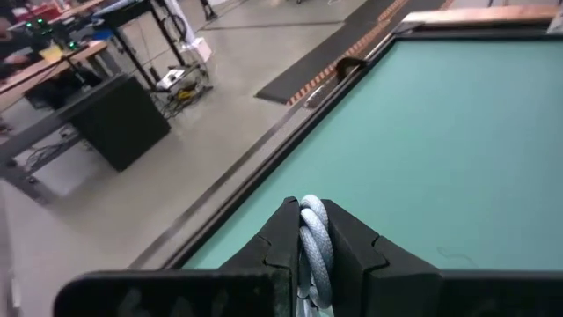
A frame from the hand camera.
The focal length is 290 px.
- nearer of pixel (340,14) and pixel (221,163): pixel (221,163)
- nearer of pixel (193,239) and pixel (339,301): pixel (339,301)
- nearer of pixel (343,84) and pixel (64,164): pixel (343,84)
- pixel (154,231) distance from viewpoint: 170 centimeters
- Euclidean pixel (221,163)–pixel (64,164): 190 centimeters
